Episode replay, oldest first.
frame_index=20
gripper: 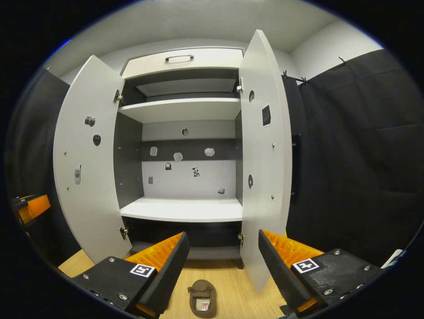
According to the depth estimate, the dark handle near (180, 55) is 45 centimeters from the camera.
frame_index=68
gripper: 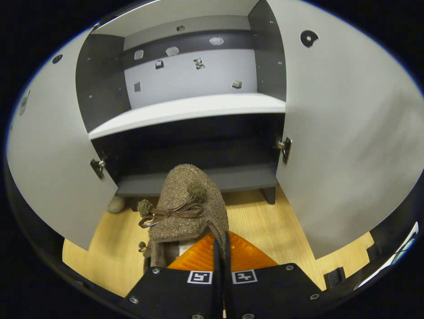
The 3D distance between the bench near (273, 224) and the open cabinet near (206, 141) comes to 41 centimeters.
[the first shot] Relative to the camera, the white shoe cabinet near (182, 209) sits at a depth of 55 centimeters.
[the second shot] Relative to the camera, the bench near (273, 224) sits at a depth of 36 centimeters.
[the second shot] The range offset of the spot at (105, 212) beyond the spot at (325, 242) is 28 centimeters.
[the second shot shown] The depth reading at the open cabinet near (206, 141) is 56 centimeters.
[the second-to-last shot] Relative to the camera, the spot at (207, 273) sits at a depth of 45 centimeters.
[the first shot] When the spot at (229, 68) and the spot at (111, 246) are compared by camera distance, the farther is the spot at (229, 68).
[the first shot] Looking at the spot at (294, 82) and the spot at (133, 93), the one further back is the spot at (294, 82).
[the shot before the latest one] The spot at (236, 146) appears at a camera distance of 73 centimeters.
